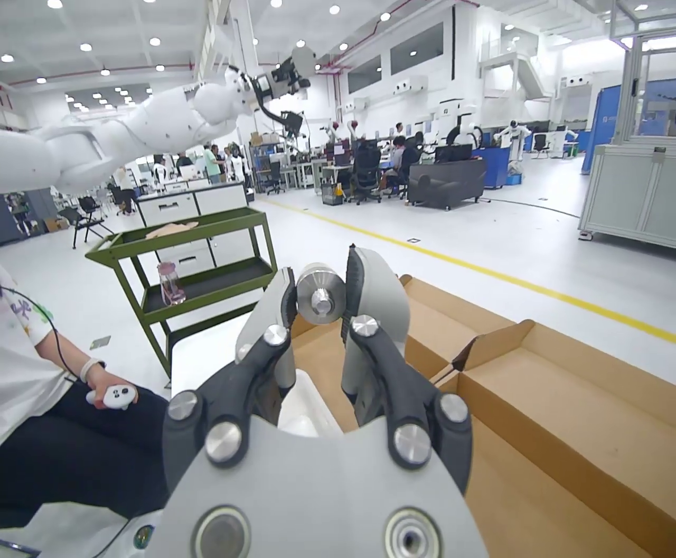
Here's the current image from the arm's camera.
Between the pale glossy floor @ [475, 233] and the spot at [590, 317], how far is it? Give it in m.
1.35
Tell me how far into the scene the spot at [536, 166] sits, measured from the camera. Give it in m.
4.51
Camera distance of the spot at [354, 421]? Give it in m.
0.40
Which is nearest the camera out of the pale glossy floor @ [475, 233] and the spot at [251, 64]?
pale glossy floor @ [475, 233]
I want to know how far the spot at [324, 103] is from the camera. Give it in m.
6.07
